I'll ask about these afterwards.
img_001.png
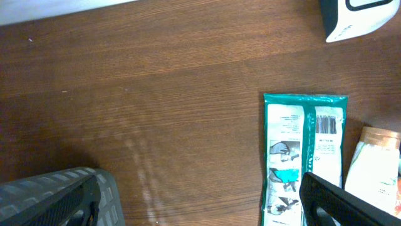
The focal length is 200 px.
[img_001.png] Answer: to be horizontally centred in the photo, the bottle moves left.
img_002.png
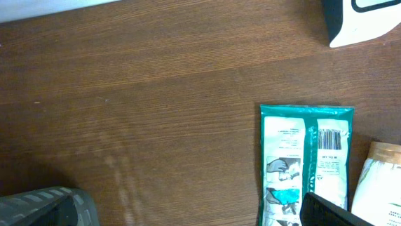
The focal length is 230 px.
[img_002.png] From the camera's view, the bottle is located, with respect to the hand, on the right.
